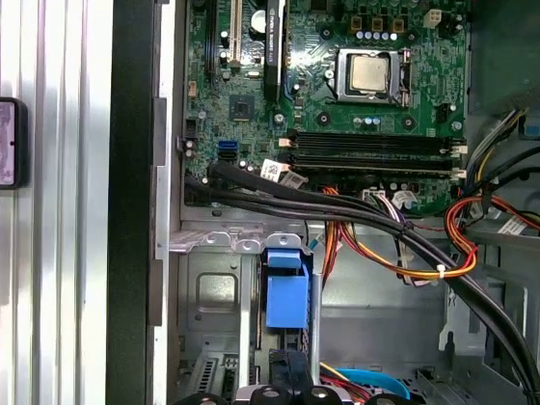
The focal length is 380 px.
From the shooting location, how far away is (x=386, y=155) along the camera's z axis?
33.3 cm

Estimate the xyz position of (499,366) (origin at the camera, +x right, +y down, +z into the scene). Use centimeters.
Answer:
(20.9, 15.0, 34.0)

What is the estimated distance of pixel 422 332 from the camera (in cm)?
35.3

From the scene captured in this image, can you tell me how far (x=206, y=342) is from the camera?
0.341m

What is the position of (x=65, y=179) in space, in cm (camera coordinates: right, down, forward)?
(-18.6, -2.1, 34.3)

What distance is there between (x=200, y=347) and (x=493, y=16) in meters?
0.378

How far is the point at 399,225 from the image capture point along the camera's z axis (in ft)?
0.895

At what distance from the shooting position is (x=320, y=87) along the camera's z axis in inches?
13.19

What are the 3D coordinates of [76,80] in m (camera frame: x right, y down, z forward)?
(-0.175, -0.110, 0.344)

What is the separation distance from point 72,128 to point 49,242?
0.106 metres

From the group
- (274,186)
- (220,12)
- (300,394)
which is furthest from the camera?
(220,12)

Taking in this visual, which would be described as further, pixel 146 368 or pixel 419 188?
pixel 419 188

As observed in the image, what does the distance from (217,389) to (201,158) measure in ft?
0.605

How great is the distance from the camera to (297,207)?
0.261m

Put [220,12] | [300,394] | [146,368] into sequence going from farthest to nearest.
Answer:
[220,12], [146,368], [300,394]

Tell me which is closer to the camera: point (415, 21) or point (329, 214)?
point (329, 214)

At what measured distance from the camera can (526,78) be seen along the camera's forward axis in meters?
0.276

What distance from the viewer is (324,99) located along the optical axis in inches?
13.19

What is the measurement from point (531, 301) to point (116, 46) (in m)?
0.286

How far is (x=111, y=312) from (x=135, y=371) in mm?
29

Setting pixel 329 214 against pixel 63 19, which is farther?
pixel 63 19

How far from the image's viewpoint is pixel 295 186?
0.277 metres

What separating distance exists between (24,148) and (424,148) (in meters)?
0.350
